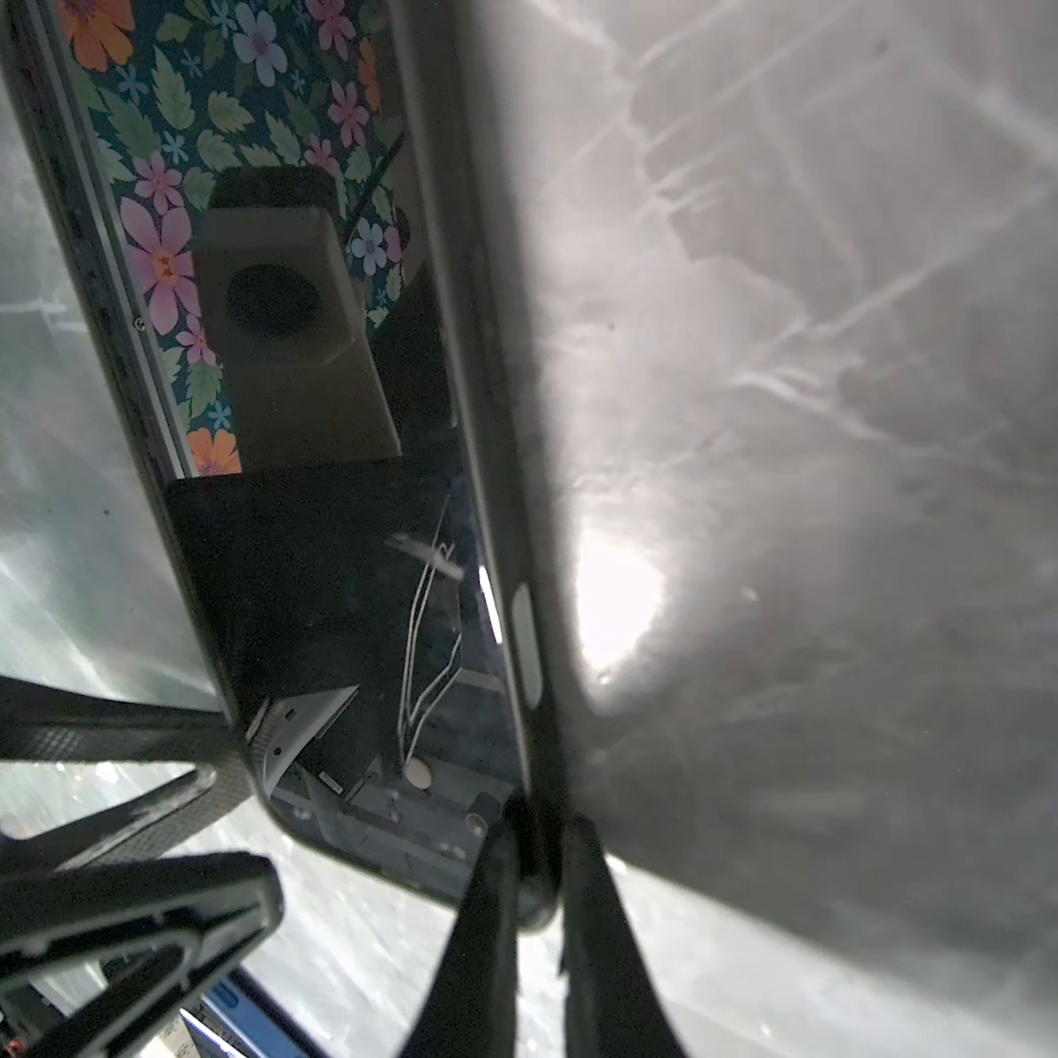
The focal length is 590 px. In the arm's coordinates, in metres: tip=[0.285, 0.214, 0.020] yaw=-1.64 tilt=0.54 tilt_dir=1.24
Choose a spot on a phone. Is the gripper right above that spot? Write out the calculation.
Phone: at (370, 501)
Spot straight below the gripper: (540, 829)
Gap right in the image ≈ -0.030 m
Gap up in the image ≈ 0.049 m
Image right, in the arm's axes = (cos(yaw), sin(yaw)) = (cos(-1.64), sin(-1.64)) = (-0.069, -0.998)
Image up, in the arm's axes = (-sin(yaw), cos(yaw)) = (0.998, -0.069)
Move = gap right · image right + gap up · image up = -0.030 · (-0.069, -0.998) + 0.049 · (0.998, -0.069) = (0.051, 0.027) m
Target = tip + move = (0.285, 0.214) + (0.051, 0.027) = (0.336, 0.241) m
Length of the move = √(0.051² + 0.027²) = 0.058 m
Lined up (within 0.02 m)? 0.058 ≥ 0.02, so no
